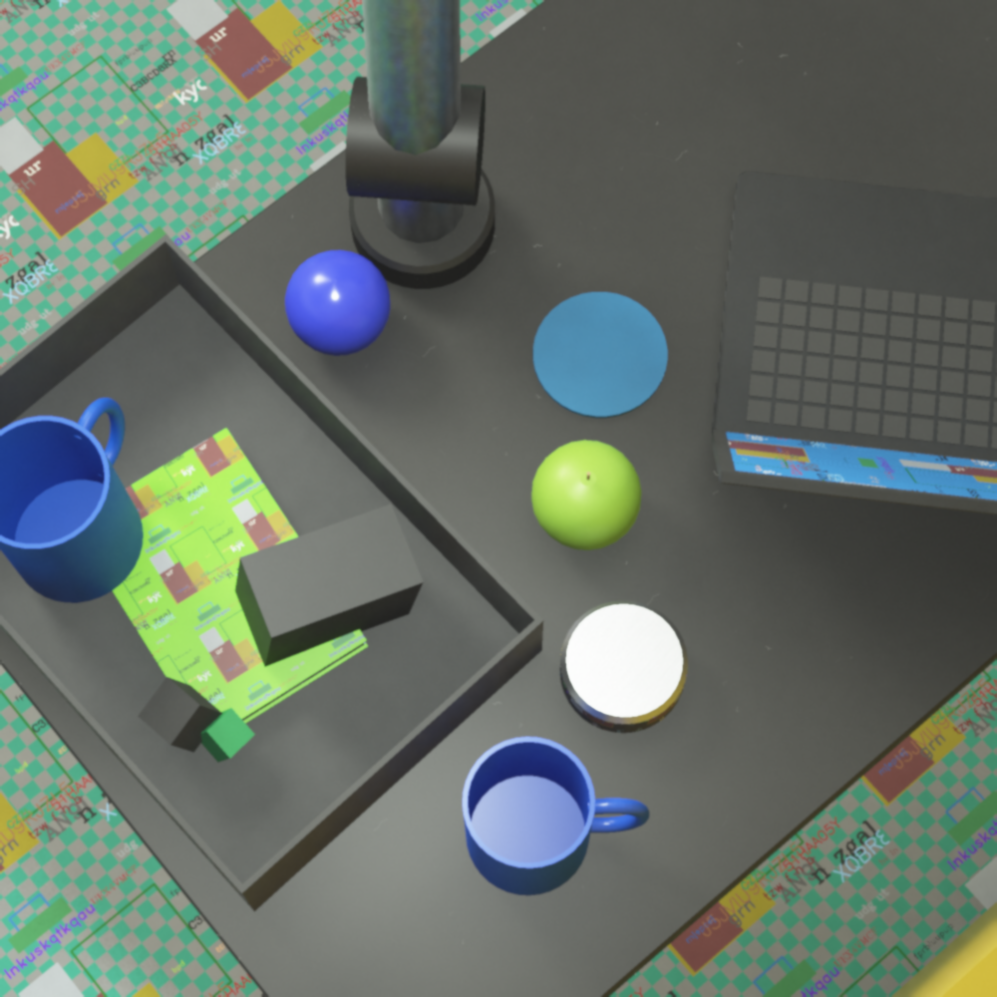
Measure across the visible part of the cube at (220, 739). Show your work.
Real span: about 3.0 cm
Endpoints: (208, 751), (241, 720)
Apparent span = sqrt((241 - 208)^2 + (751 - 720)^2) = 45 px
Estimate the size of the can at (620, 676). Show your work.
Real span: about 8.7 cm
Endpoints: (607, 729), (639, 603)
Apparent span = sqrt((639 - 607)^2 + (729 - 603)^2) = 130 px
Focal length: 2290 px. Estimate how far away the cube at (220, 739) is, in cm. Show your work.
Depth = focal length * real span / apparent span = 2290 * 3.0 / 45 = 152.7 cm
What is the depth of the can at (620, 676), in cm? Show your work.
Depth = focal length * real span / apparent span = 2290 * 8.7 / 130 = 153.3 cm
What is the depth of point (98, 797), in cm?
216.5
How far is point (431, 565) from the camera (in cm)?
157.7
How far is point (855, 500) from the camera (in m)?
1.595
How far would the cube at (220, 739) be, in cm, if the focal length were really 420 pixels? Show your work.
Depth = focal length * real span / apparent span = 420 * 3.0 / 45 = 28.0 cm
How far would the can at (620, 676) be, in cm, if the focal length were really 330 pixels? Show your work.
Depth = focal length * real span / apparent span = 330 * 8.7 / 130 = 22.1 cm
